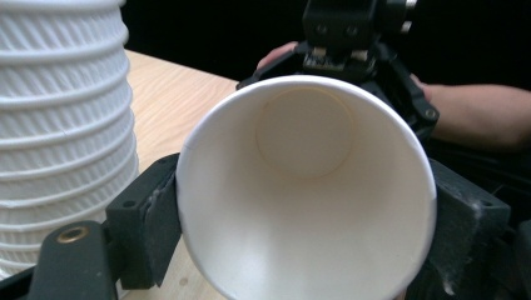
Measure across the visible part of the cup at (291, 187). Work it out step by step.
True span ≈ 7.2 cm
Opposite edges: (178, 187), (435, 187)
Span in pixels = 435 - 178 = 257 px
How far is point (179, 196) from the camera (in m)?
0.083
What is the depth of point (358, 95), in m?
0.067
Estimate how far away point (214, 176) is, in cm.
9.5
